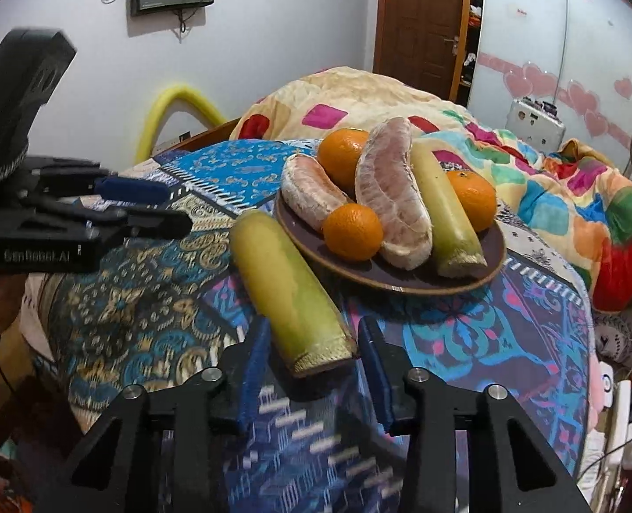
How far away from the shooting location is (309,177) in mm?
201

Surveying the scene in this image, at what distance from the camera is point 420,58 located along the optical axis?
1.852 m

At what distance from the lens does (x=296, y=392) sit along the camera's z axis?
11.8 cm

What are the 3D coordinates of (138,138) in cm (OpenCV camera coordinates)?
(-79.6, -53.6, 94.8)

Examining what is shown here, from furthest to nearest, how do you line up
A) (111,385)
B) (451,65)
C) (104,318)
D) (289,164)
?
(451,65) > (289,164) > (104,318) > (111,385)

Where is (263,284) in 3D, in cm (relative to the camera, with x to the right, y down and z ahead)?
(-2.6, 1.4, 13.3)

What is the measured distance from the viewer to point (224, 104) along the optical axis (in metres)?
1.261

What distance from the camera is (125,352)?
0.121 metres

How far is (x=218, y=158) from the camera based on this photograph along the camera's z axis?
1.057 feet

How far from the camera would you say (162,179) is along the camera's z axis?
28.1cm

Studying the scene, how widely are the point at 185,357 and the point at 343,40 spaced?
2.545 metres

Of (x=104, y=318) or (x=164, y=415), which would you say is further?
(x=104, y=318)

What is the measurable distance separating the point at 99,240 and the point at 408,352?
160 millimetres

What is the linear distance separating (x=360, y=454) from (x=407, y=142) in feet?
0.605

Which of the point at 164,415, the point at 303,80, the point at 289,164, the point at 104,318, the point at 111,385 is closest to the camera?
the point at 164,415

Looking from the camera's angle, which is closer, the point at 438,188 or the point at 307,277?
the point at 307,277

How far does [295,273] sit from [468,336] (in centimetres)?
11.3

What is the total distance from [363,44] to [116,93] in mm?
2283

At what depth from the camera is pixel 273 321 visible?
122 millimetres

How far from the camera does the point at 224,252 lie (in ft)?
0.628

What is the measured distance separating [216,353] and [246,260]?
5.4cm

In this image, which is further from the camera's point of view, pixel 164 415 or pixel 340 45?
pixel 340 45

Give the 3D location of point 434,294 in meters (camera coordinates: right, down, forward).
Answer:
(0.065, 0.021, 0.138)
